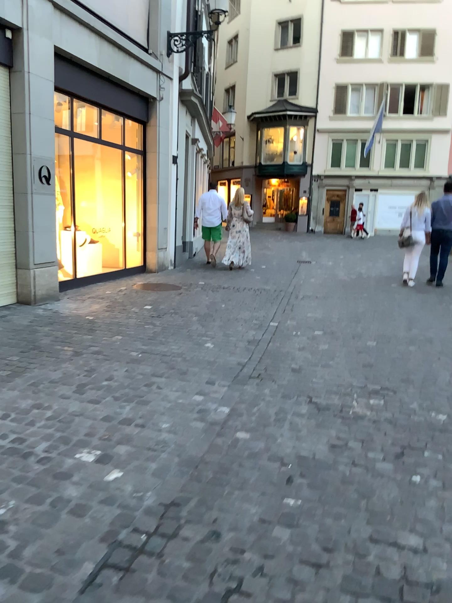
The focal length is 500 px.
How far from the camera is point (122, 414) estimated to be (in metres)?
3.13

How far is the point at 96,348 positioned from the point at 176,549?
8.75 feet

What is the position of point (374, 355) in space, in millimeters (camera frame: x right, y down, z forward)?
(1313, 535, 4398)

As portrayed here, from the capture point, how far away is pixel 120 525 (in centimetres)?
208

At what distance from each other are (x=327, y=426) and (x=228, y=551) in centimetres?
127

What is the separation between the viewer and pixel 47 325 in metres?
4.95

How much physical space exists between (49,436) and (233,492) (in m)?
1.14

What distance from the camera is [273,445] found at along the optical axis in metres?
2.79

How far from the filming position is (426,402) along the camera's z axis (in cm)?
340

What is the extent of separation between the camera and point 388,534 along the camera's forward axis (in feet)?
6.63

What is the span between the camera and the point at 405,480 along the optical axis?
7.99 feet

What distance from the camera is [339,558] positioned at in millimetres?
1884

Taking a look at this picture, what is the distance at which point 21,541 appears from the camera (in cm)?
195

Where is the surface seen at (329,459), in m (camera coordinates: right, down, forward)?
(0.55, 0.87, 2.63)

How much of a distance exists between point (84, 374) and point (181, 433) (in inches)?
46.4

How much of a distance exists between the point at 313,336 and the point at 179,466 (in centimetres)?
271

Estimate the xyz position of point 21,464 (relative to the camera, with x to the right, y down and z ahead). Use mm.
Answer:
(-1020, 846, 2502)
